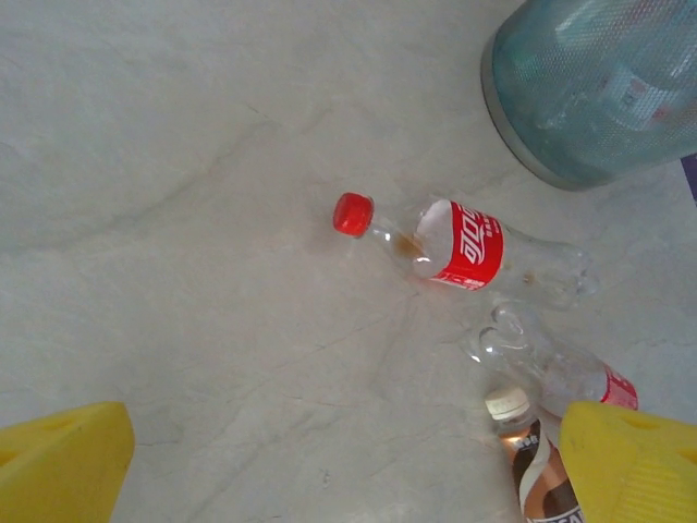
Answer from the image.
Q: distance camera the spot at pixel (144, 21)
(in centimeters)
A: roughly 31.6 centimeters
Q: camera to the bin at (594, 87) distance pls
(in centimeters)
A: roughly 35.5 centimeters
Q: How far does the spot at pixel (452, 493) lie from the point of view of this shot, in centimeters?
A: roughly 33.3 centimeters
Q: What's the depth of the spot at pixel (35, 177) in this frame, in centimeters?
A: roughly 26.5 centimeters
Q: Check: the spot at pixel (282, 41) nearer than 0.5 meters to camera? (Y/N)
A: Y
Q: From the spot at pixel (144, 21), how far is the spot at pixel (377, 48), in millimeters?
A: roughly 202 millimeters
